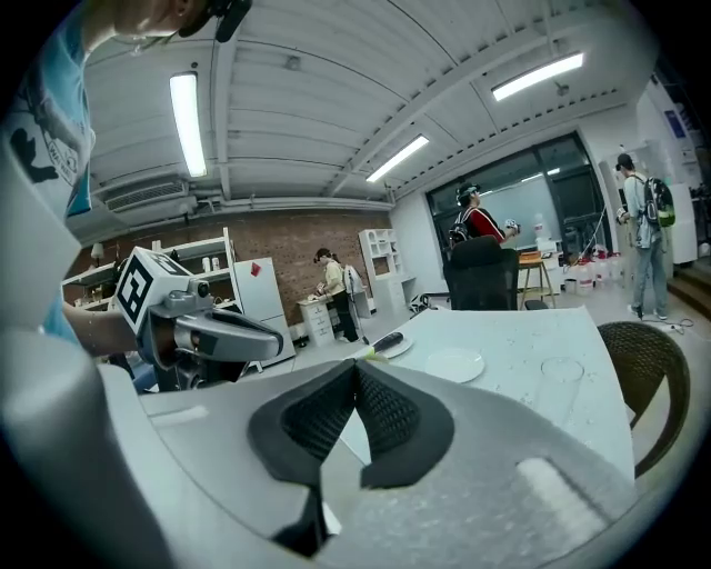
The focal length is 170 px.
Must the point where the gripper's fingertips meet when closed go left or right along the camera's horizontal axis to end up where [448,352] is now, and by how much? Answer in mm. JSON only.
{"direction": "right", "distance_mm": 273}

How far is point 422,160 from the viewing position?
2.756 m

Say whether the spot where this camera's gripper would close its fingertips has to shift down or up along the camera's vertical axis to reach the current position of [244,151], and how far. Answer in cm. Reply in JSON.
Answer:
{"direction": "up", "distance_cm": 167.5}

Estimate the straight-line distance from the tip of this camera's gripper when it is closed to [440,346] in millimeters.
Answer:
497

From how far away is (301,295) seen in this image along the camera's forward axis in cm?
300.2

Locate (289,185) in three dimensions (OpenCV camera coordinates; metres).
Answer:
(-1.221, -1.710, 2.735)

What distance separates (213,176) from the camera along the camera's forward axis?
1730 mm

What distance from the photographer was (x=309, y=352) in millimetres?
2374

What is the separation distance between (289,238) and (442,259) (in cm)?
340.2

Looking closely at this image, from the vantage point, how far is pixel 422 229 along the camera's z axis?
3714 mm

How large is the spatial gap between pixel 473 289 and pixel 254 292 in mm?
2385

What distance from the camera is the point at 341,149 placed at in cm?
213.8

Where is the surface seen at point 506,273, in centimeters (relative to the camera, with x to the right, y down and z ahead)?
(90.7, -2.4, 81.2)

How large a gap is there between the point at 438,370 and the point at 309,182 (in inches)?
133.14

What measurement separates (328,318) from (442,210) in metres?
3.487

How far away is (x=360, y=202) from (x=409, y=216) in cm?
134.5

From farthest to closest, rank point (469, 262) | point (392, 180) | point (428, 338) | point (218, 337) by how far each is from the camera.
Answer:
point (392, 180) → point (469, 262) → point (428, 338) → point (218, 337)

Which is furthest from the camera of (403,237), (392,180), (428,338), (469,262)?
(403,237)

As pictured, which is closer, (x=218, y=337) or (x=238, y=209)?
(x=218, y=337)

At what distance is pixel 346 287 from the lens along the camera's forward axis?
2.417 m

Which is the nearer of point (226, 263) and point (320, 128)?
point (320, 128)

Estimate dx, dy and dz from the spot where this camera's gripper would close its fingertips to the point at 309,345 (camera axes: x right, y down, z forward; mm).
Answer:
(-773, 1077, 2543)

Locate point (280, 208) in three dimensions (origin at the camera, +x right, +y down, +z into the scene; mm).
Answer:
(-1323, -1223, 2677)

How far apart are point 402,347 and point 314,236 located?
3068 millimetres

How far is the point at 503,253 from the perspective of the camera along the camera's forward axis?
2.679 ft

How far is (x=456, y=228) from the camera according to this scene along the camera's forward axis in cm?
135.7
